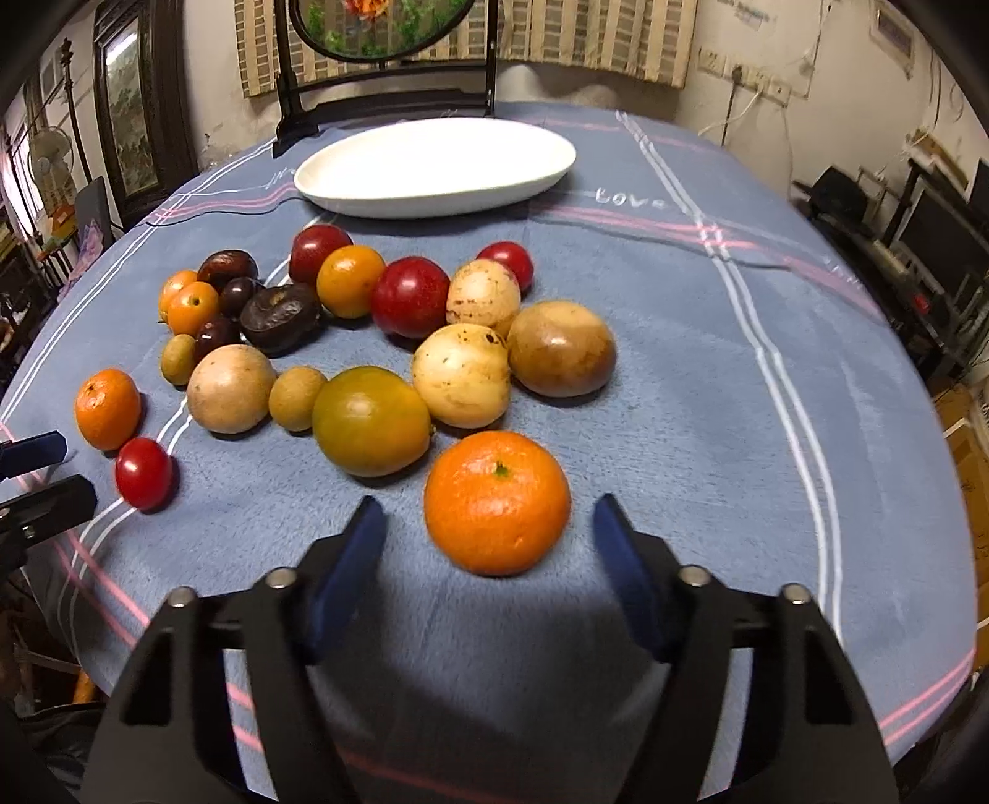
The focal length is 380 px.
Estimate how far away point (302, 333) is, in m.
0.169
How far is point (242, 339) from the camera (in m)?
0.173
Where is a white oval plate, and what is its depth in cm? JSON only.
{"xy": [432, 164], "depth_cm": 32.2}
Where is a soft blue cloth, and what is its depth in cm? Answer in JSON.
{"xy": [710, 384], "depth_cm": 16.3}
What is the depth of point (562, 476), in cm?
10.6
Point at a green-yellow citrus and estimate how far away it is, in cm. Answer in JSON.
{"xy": [370, 421], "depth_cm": 11.4}
